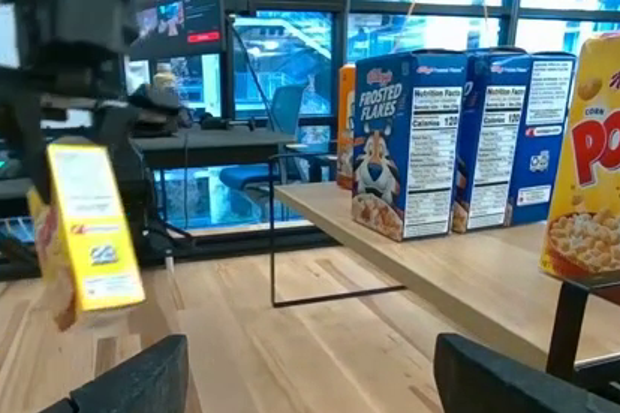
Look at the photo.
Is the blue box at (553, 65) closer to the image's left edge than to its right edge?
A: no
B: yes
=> A: no
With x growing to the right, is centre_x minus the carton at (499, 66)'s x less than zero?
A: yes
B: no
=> A: yes
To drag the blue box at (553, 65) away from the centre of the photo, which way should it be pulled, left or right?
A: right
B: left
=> A: right
